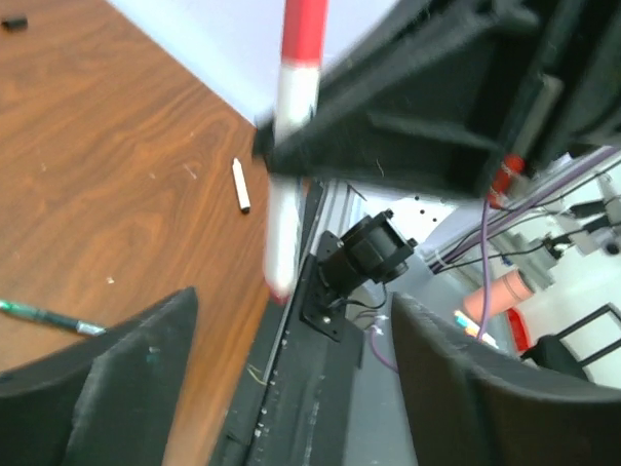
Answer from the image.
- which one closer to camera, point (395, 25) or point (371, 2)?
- point (395, 25)
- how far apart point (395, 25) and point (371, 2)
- 23.2 in
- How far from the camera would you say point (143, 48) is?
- 25.3 in
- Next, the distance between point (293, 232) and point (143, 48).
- 25.1 in
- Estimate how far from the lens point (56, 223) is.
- 15.0 in
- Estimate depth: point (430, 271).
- 34.1 in
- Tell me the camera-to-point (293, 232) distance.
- 5.7 in
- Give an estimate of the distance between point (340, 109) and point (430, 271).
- 31.3 in
